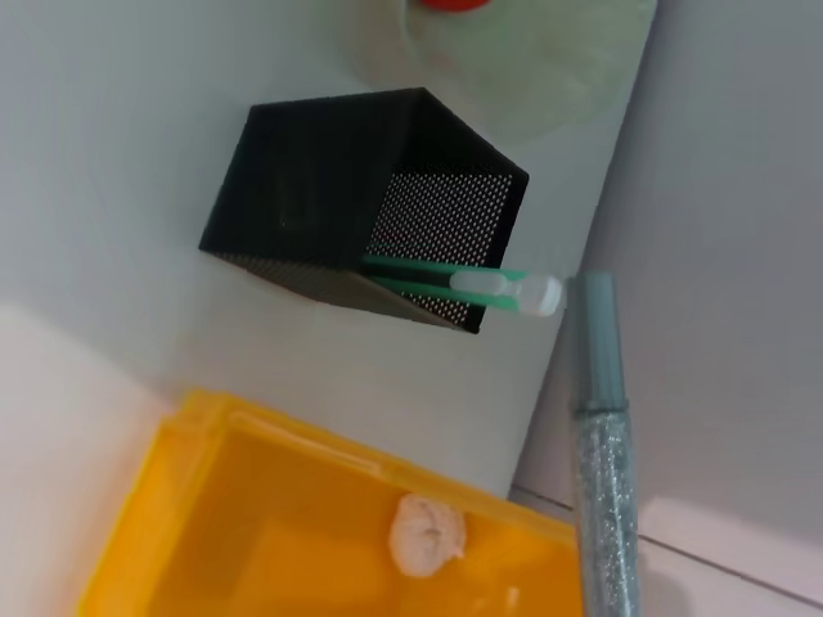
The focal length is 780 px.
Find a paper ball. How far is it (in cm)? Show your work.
Location: (427, 535)
Opposite edges: (389, 528), (465, 551)
Span in the image = √((465 − 389)² + (551 − 528)²) = 79 px
True span ≈ 4.3 cm
Depth = focal length × true span / span in the image = 780 × 4.3 / 79 = 42.5 cm
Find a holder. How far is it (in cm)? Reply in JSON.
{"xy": [347, 205], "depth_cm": 27.8}
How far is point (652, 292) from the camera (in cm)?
52.1
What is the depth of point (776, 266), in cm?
47.6
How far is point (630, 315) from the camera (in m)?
0.526
